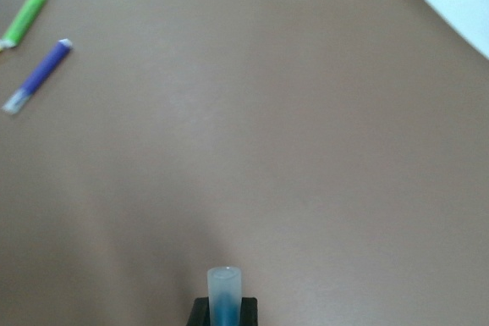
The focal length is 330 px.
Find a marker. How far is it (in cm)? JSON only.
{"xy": [60, 51], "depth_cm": 47.7}
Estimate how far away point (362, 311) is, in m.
0.35
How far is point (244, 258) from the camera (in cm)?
38.0
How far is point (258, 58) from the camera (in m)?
0.46
